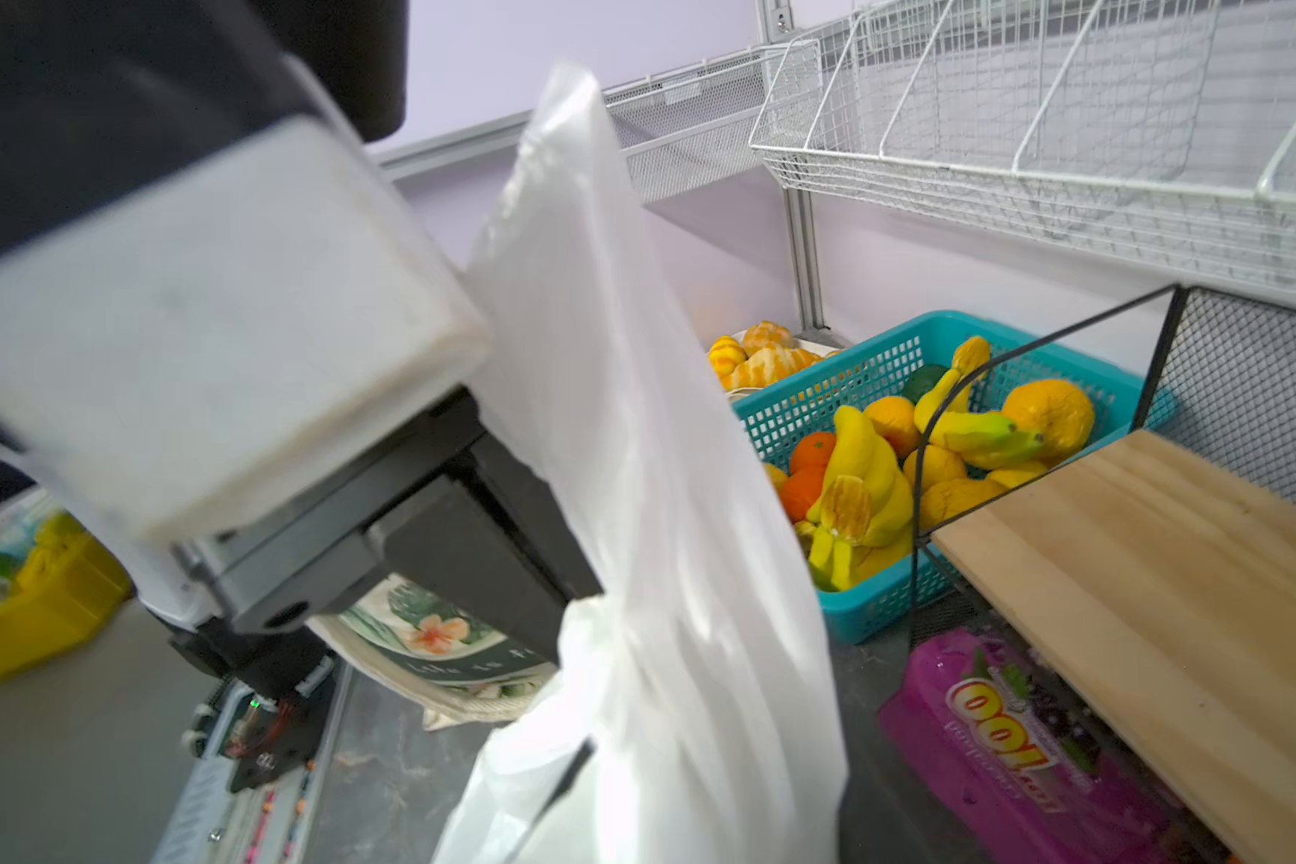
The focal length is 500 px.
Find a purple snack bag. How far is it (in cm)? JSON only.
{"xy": [1007, 759], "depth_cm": 26.7}
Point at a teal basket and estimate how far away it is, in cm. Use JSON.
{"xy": [788, 411], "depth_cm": 56.6}
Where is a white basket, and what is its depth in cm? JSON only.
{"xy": [1200, 138], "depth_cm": 32.3}
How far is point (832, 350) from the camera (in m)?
0.787
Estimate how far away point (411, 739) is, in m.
0.444
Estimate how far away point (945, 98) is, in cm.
48.0
